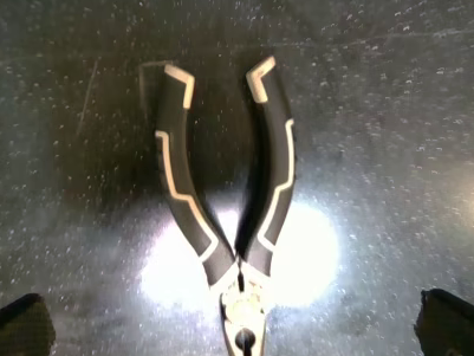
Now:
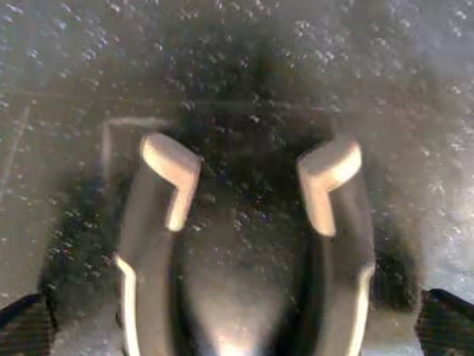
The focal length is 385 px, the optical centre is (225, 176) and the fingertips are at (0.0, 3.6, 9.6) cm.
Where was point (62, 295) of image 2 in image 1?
[122, 173]
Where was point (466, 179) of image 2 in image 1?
[339, 77]
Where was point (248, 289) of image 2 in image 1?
[230, 158]
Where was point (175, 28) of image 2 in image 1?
[172, 11]
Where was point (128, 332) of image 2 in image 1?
[166, 173]
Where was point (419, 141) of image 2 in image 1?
[309, 58]
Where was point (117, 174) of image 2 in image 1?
[148, 95]
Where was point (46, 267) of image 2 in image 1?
[112, 157]
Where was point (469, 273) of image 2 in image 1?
[353, 133]
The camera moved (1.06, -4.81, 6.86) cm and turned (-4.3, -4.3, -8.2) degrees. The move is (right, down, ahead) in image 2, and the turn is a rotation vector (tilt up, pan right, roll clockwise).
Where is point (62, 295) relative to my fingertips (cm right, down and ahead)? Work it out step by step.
Match in image 1: (122, 173)
Lens distortion: small
Corrected for the turn = (122, 173) rotated by (4.3, 4.3, 8.2) degrees = (155, 132)
Disparity in y = 132 - 295 = -163 px
Pixels from centre = 132 - 176 = -44 px
Depth = (focal length * move down - pixels from centre * move ahead) / disparity = (385 * (-4.81) - (-44) * 6.86) / (-163) = (-1851.85 - (-301.84)) / (-163) = -1550.01 / (-163) = 9.5 cm
Right of the camera = (x - centre x) * depth / focal length = (62 - 225) * 9.5 / 385 = -4.0 cm
Down from the camera = (y - centre y) * depth / focal length = (295 - 176) * 9.5 / 385 = 2.9 cm
From the fingertips = (right, down, depth) - fingertips = (-4.0, 2.9, 9.5) - (0.0, 3.6, 9.6) = (-4.0, -0.7, -0.1) cm
Between the fingers? maybe
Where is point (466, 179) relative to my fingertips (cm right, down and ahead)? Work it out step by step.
Match in image 1: (339, 77)
Lens distortion: small
Corrected for the turn = (339, 77) rotated by (4.3, 4.3, 8.2) degrees = (390, 63)
Disparity in y = 63 - 179 = -116 px
Pixels from centre = 63 - 176 = -113 px
Depth = (focal length * move down - pixels from centre * move ahead) / disparity = (385 * (-4.81) - (-113) * 6.86) / (-116) = (-1851.85 - (-775.18)) / (-116) = -1076.67 / (-116) = 9.3 cm
Right of the camera = (x - centre x) * depth / focal length = (466 - 225) * 9.3 / 385 = 5.8 cm
Down from the camera = (y - centre y) * depth / focal length = (179 - 176) * 9.3 / 385 = 0.1 cm
From the fingertips = (right, down, depth) - fingertips = (5.8, 0.1, 9.3) - (0.0, 3.6, 9.6) = (5.8, -3.5, -0.3) cm
Between the fingers? no
